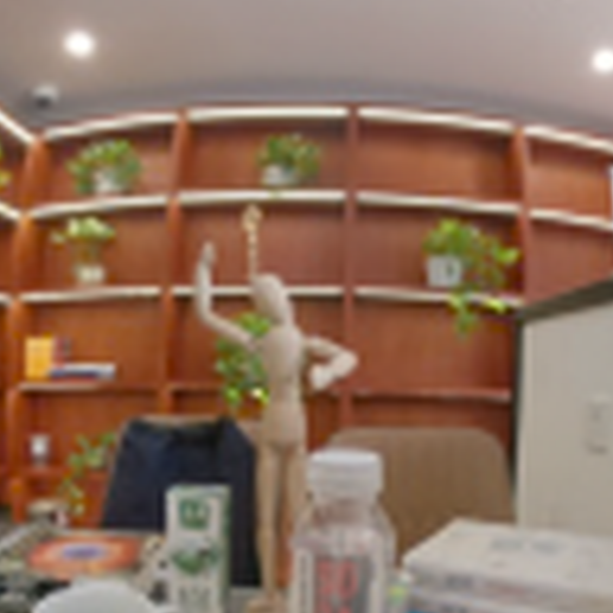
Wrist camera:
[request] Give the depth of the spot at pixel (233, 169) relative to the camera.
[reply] approximately 2.62 metres
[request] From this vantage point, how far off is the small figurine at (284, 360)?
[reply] approximately 0.48 metres
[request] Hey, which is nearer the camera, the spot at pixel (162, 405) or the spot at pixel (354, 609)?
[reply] the spot at pixel (354, 609)
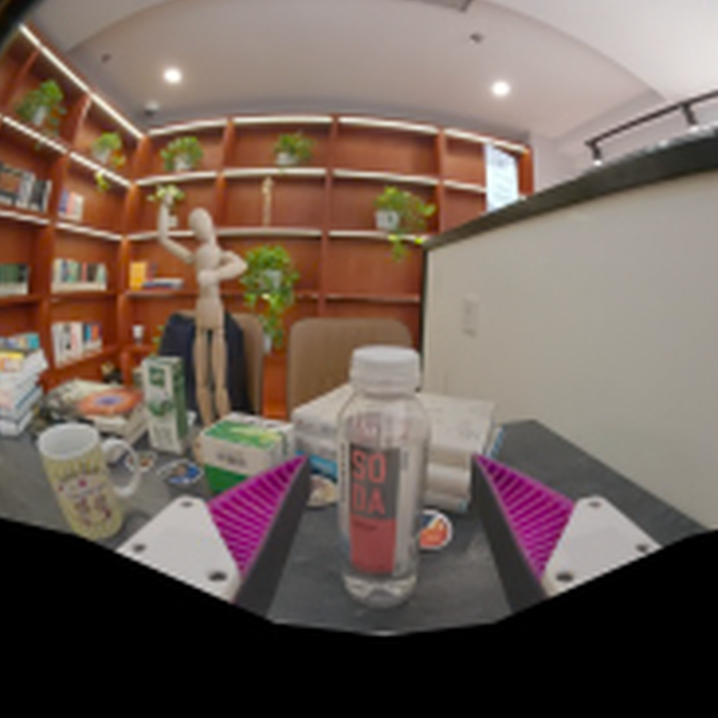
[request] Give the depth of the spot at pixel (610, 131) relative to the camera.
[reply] approximately 1.45 metres
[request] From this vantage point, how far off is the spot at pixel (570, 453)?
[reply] approximately 0.42 metres
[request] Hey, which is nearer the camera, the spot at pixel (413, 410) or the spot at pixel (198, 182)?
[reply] the spot at pixel (413, 410)
